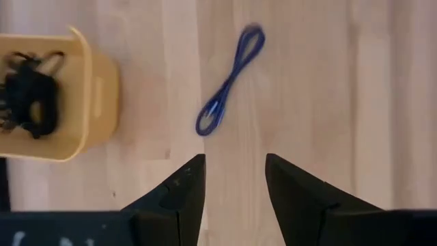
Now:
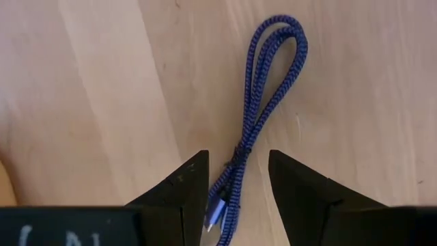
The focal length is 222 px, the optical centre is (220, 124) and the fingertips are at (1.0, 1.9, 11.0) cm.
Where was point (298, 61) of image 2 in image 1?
[259, 44]
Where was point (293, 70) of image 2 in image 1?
[256, 50]
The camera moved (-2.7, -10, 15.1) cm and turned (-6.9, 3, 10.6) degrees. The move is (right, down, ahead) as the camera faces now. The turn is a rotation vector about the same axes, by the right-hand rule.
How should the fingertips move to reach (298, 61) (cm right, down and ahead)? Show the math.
Match in image 1: (259, 44)
Lens distortion: small
Corrected for the turn = (259, 44) rotated by (6.9, -3, -10.6) degrees = (230, 8)
Disparity in x = 230 - 298 = -68 px
Pixels from centre = 230 - 220 = 10 px
Depth = (focal length * move right - pixels from centre * move ahead) / disparity = (222 * (-2.7) - 10 * 15.1) / (-68) = (-599.4 - 151) / (-68) = -750.4 / (-68) = 11.0 cm
Right of the camera = (x - centre x) * depth / focal length = (298 - 220) * 11.0 / 222 = 3.9 cm
Down from the camera = (y - centre y) * depth / focal length = (61 - 124) * 11.0 / 222 = -3.1 cm
From the fingertips = (right, down, depth) - fingertips = (3.9, -3.1, 11.0) - (1.0, 1.9, 11.0) = (2.9, -5.0, 0.0) cm
Is that point where the fingertips would close? no
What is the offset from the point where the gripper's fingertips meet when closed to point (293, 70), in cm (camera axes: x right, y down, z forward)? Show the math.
Match in image 1: (256, 50)
Lens distortion: small
Corrected for the turn = (256, 50) rotated by (6.9, -3, -10.6) degrees = (228, 15)
Disparity in x = 228 - 293 = -65 px
Pixels from centre = 228 - 220 = 8 px
Depth = (focal length * move right - pixels from centre * move ahead) / disparity = (222 * (-2.7) - 8 * 15.1) / (-65) = (-599.4 - 120.8) / (-65) = -720.2 / (-65) = 11.1 cm
Right of the camera = (x - centre x) * depth / focal length = (293 - 220) * 11.1 / 222 = 3.6 cm
Down from the camera = (y - centre y) * depth / focal length = (70 - 124) * 11.1 / 222 = -2.7 cm
From the fingertips = (right, down, depth) - fingertips = (3.6, -2.7, 11.1) - (1.0, 1.9, 11.0) = (2.6, -4.6, 0.1) cm
Is that point where the fingertips would close? no
